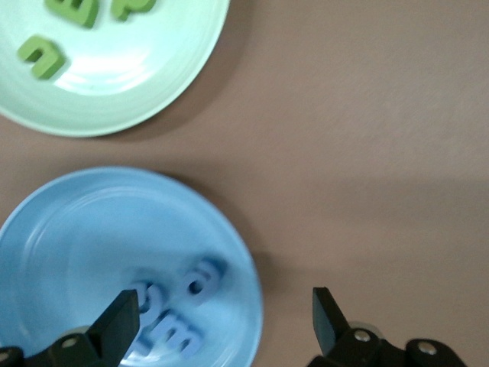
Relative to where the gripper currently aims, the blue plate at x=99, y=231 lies 9.8 cm to the left and 1.8 cm up.
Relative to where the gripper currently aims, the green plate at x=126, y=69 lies 7.3 cm to the left and 13.5 cm up.
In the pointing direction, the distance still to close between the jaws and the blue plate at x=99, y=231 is 5.9 cm.
